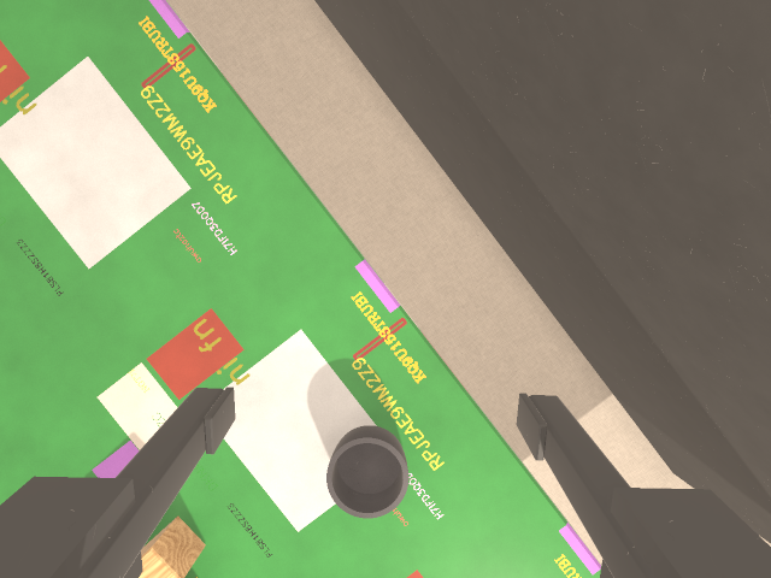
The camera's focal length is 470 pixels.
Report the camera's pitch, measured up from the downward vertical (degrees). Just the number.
3
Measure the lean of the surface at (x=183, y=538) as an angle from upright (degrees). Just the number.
0
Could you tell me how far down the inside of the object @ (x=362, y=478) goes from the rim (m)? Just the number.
0.023
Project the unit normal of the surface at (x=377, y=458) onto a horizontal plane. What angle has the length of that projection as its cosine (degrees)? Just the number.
90
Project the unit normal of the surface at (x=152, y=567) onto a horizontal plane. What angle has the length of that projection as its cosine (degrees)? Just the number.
90
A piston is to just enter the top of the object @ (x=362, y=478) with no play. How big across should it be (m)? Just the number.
0.045
